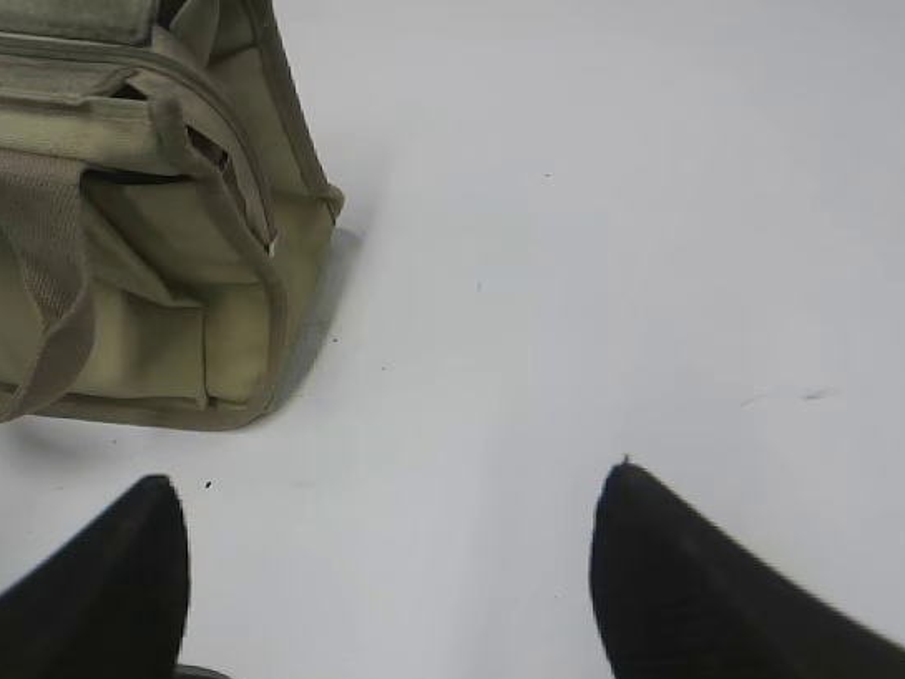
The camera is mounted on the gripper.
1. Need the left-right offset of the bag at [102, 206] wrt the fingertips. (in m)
Left by 0.10 metres
